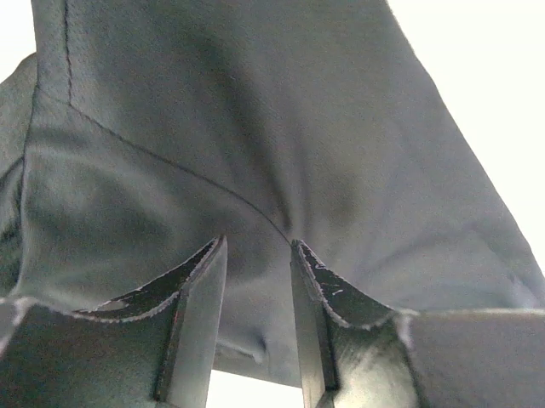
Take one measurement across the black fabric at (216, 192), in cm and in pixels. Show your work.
True size ≈ 26.0 cm
Endpoints: (20, 192), (496, 192)
Size in the image = 496 - 20 = 476 px
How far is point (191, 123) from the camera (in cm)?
13.9
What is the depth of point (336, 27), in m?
0.126
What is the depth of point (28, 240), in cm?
14.3
